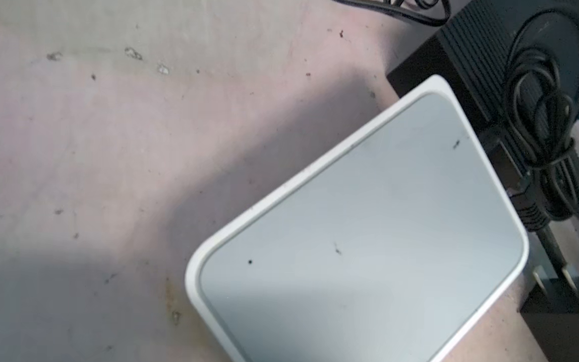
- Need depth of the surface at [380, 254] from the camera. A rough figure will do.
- That's 4 in.
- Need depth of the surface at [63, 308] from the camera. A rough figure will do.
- That's 3 in.
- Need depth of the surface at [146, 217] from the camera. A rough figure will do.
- That's 4 in.
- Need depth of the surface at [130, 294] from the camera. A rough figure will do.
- That's 4 in.
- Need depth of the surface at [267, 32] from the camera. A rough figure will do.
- That's 6 in.
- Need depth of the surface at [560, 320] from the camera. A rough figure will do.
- That's 6 in.
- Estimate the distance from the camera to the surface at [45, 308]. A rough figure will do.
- 3 in or so.
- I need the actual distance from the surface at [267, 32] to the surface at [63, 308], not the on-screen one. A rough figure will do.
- It's about 4 in.
